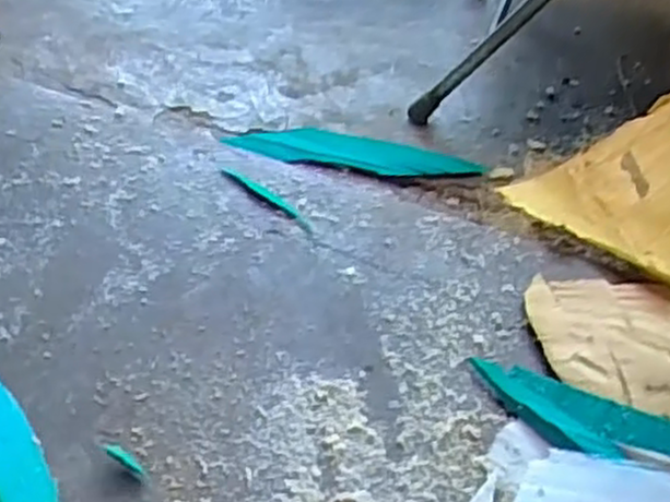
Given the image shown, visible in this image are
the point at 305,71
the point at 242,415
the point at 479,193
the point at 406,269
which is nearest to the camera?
the point at 242,415

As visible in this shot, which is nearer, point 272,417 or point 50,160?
point 272,417

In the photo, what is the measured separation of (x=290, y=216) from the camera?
892 millimetres

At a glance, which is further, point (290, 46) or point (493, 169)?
point (290, 46)

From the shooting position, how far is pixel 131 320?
31.29 inches

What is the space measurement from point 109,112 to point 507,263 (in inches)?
18.92

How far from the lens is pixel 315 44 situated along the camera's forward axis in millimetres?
1350

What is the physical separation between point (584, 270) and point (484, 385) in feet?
0.589

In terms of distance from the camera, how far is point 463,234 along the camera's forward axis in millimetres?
890

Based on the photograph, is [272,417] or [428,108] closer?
[272,417]

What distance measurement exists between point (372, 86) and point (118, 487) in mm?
753

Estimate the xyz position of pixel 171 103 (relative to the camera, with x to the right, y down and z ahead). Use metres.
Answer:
(-0.235, -0.213, 1.232)

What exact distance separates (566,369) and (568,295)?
8.8 centimetres

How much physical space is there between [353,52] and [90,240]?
0.639m

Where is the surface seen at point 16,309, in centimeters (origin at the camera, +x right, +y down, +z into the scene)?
(-29.6, 5.4, 79.2)

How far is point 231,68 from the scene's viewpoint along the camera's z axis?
4.246 ft

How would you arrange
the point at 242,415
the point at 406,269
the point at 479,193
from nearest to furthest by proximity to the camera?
the point at 242,415, the point at 406,269, the point at 479,193

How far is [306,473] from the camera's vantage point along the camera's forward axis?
704 mm

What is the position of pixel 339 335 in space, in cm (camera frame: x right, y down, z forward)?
(0.4, 7.8, 79.8)

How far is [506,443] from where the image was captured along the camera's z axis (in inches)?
28.60

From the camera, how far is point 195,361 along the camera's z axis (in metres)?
0.772

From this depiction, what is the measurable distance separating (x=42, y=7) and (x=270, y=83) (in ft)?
1.178

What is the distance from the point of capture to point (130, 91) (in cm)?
123.5
